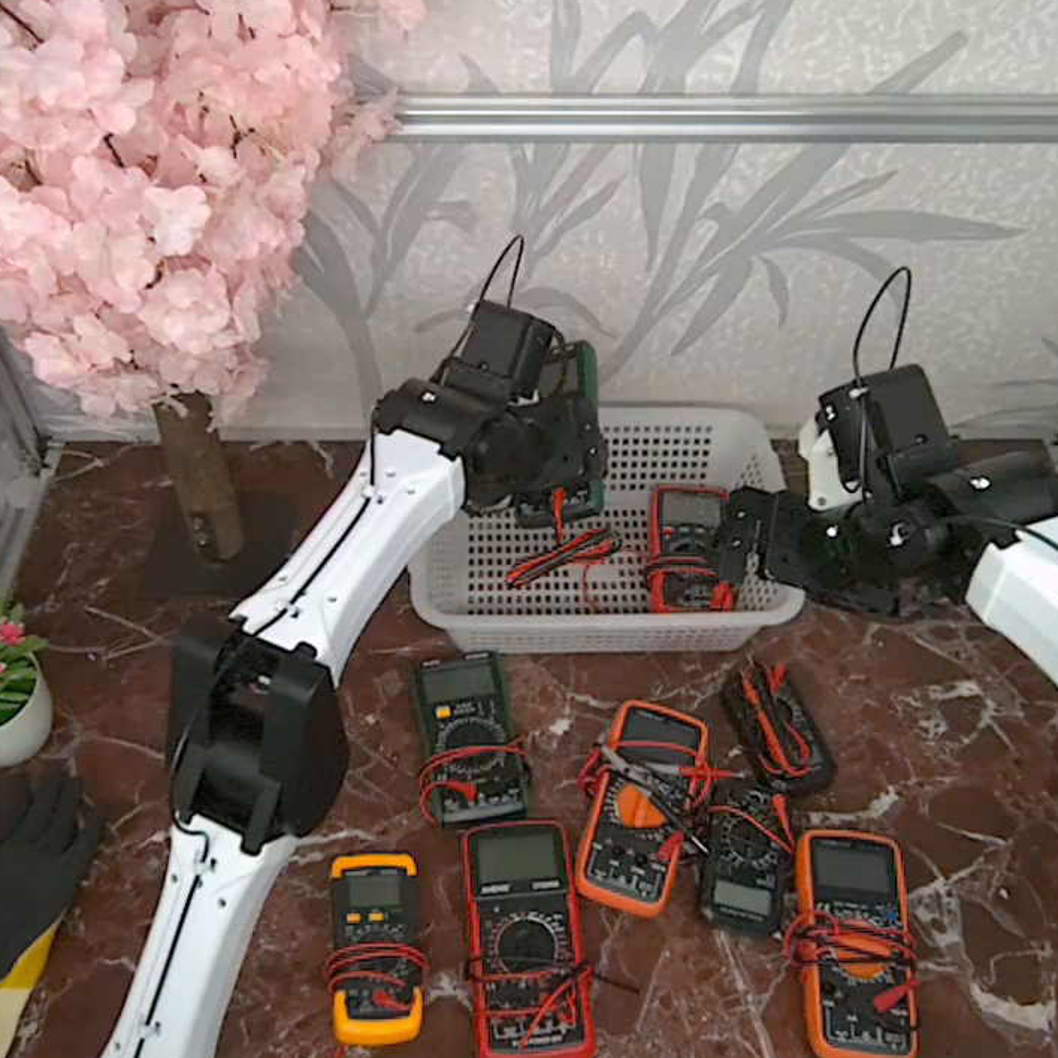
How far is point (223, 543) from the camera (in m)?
1.099
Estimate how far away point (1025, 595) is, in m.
0.555
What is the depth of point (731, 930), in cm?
87.2
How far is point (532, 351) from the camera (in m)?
0.806
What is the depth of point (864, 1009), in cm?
80.5
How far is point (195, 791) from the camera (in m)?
0.642
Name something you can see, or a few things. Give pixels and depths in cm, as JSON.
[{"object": "large red Aneng multimeter", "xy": [534, 995], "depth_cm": 81.0}, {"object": "orange Victor multimeter", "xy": [652, 762], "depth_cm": 91.6}, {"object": "small black multimeter", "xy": [747, 831], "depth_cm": 88.8}, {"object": "pink cherry blossom tree", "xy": [120, 73], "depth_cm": 60.6}, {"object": "orange multimeter", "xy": [854, 940], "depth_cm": 83.6}, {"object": "slim black multimeter with probes", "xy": [782, 734], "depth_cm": 95.0}]
